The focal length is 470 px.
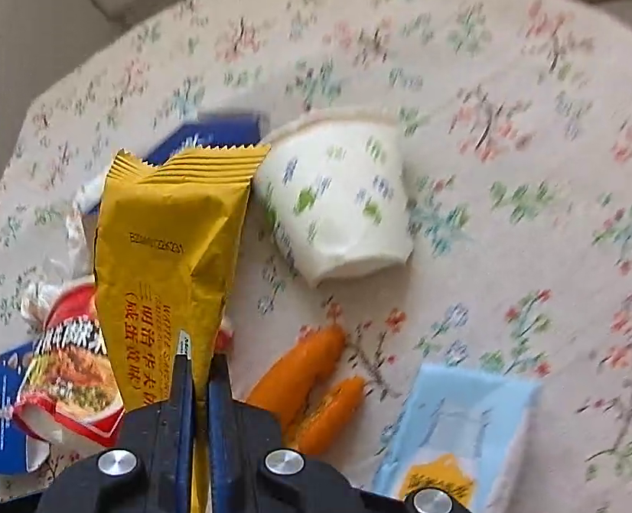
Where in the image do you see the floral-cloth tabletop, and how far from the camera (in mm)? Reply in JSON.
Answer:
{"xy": [592, 133], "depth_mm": 229}

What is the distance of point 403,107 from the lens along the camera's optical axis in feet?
0.919

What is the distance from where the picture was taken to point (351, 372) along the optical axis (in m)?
0.219

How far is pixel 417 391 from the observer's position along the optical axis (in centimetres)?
17.5

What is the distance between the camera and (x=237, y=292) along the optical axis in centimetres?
26.0

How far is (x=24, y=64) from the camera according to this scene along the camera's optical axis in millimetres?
648

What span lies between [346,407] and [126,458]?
0.142m

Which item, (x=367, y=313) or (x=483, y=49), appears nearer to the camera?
(x=367, y=313)

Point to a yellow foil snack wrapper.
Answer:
[171, 255]

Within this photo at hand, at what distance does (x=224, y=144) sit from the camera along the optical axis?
253mm

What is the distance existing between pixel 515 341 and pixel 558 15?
23.1cm

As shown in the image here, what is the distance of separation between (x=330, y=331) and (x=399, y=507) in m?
0.150

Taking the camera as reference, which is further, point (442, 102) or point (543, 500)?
point (442, 102)

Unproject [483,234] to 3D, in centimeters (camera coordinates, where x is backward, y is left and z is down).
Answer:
(-22.8, -8.5, -1.1)

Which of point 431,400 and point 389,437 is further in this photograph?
point 389,437

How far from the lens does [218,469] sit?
0.075 metres

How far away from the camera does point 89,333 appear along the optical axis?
0.697 ft

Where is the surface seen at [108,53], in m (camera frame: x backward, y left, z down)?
(-0.430, 0.209, -0.217)

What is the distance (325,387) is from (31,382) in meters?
0.158
